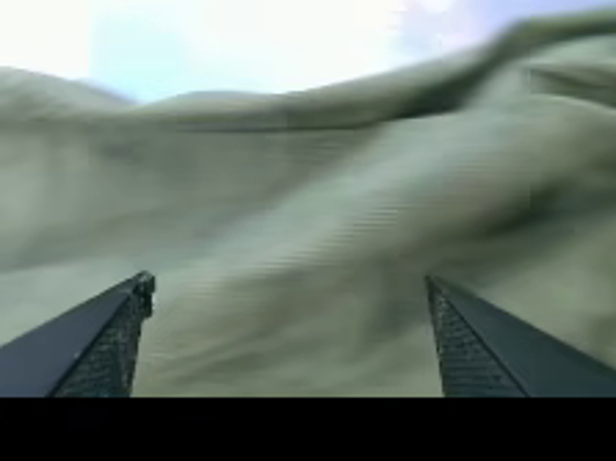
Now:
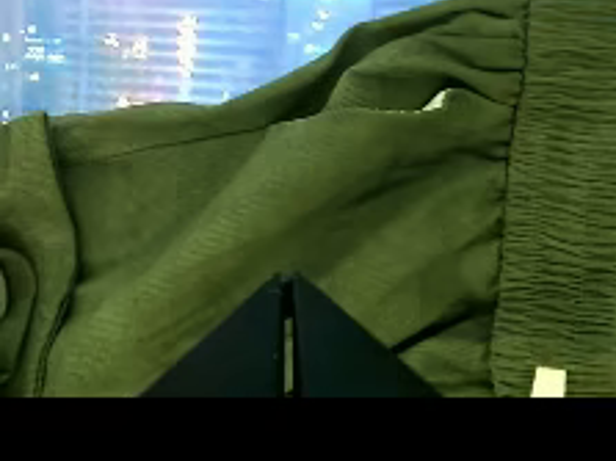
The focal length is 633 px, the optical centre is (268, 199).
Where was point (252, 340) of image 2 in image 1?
on the gripper
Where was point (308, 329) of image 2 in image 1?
on the gripper
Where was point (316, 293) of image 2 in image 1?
on the gripper
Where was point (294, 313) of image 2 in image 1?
on the gripper
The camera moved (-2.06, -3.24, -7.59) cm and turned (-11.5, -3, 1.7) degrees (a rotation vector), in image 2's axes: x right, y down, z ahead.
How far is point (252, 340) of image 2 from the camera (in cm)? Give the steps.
In image 1: it moves with the camera, so can't triangulate
Estimated depth: about 14.5 cm
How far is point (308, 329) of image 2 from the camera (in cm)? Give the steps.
In image 1: it moves with the camera, so can't triangulate
Estimated depth: about 15.3 cm
